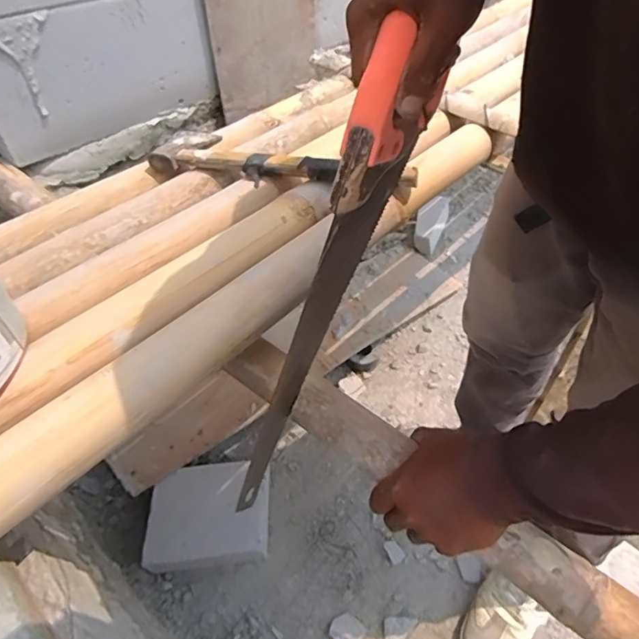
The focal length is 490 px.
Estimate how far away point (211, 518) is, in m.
0.84
